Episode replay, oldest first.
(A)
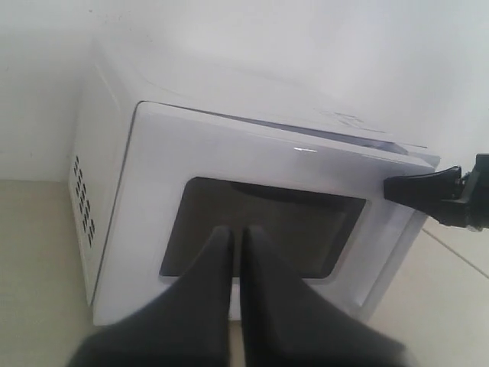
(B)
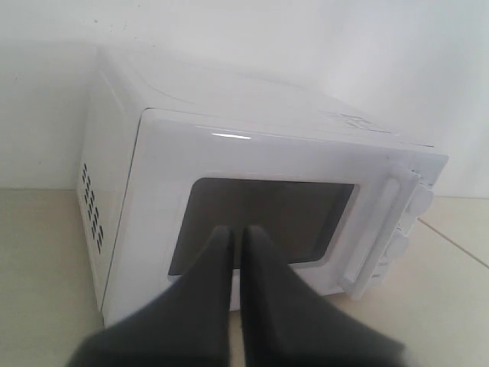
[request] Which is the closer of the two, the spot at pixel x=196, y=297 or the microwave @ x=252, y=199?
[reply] the spot at pixel x=196, y=297
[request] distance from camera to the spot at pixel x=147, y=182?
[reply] about 0.332 m
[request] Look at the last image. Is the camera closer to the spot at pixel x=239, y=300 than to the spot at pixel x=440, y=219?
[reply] yes
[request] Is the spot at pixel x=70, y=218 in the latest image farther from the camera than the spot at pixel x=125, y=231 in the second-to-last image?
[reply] yes
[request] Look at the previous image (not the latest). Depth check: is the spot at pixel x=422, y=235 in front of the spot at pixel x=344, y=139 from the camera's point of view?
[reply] no
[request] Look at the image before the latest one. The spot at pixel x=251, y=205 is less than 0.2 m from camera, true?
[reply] no
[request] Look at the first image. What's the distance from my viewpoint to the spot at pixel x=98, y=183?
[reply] about 0.415 m
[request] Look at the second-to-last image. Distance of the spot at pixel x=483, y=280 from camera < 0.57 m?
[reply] no
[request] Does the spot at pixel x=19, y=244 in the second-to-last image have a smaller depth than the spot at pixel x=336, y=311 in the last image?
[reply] no
